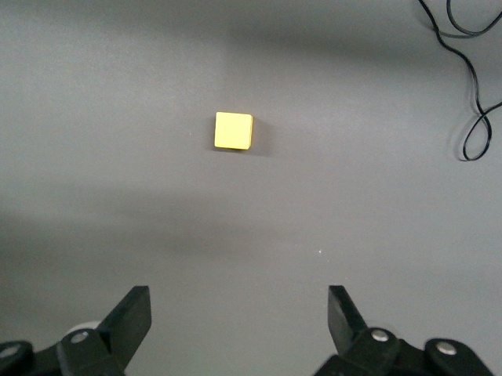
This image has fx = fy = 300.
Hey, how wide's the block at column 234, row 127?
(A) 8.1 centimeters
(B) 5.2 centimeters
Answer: B
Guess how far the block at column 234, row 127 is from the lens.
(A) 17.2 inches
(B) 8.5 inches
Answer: A
